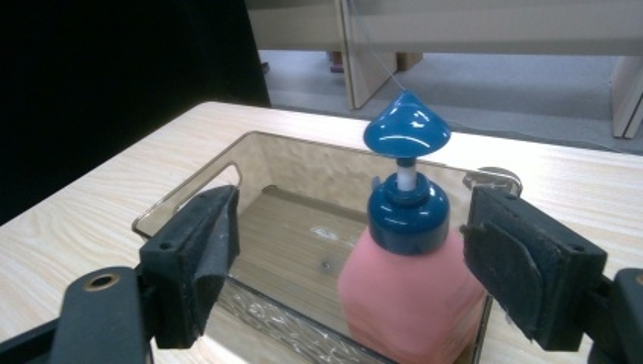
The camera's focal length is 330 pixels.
> Is the surface at (337,205) nearer the camera than the surface at (222,61), or is it the reverse? Answer in JSON.
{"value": "surface at (337,205)"}
> The surface at (331,228) further away than the pink pump bottle seen at (413,298)? Answer in JSON.
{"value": true}
> i need the depth for the surface at (523,345)
Use mm. Answer in JSON.
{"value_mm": 219}
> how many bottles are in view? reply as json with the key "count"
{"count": 1}
> What's the depth to the surface at (200,237), in mm? Answer in JSON.
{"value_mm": 74}
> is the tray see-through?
yes, it is
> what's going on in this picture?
a gripper is reaching over a clear brownish tray on a light wood table, with a pink bottle with a blue pump top inside it.
